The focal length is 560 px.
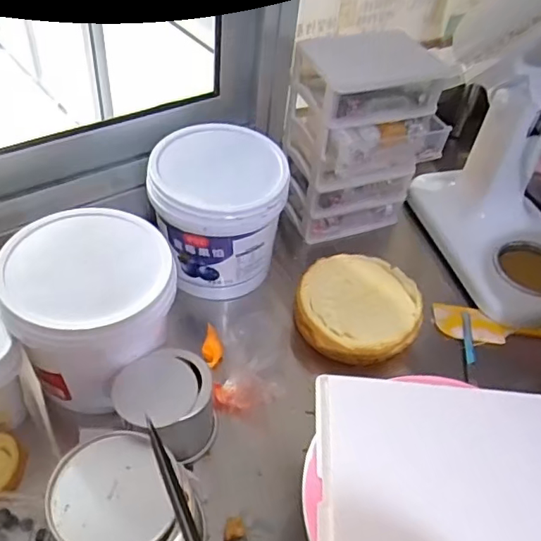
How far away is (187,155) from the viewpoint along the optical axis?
31.36 inches

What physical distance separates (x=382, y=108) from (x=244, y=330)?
15.43 inches

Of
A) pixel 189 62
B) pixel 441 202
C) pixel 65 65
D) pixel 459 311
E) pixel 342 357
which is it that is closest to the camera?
pixel 342 357

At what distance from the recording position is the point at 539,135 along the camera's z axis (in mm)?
892

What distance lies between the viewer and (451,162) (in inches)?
49.99

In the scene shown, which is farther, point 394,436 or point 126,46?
point 126,46

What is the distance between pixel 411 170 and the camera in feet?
3.096

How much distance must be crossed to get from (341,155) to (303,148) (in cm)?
12.0

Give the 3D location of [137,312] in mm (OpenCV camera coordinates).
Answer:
(-147, 46, 619)

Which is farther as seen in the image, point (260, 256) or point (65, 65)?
point (65, 65)

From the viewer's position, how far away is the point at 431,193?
1.008 m

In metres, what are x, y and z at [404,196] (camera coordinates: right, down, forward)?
(0.240, -0.133, 0.999)

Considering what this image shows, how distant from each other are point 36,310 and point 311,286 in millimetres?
387

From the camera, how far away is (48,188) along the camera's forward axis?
34.48 inches

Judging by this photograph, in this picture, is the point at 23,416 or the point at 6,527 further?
the point at 23,416

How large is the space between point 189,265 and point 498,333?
477 mm

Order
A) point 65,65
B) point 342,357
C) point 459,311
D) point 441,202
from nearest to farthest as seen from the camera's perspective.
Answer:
point 342,357, point 459,311, point 441,202, point 65,65

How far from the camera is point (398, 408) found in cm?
63.6

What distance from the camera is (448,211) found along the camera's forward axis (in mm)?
981

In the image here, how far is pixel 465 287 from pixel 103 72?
5.234 ft

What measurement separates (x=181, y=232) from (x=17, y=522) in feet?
1.331

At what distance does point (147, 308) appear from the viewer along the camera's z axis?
62.7cm

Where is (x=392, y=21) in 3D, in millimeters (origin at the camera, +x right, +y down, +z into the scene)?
(219, -449, 1009)
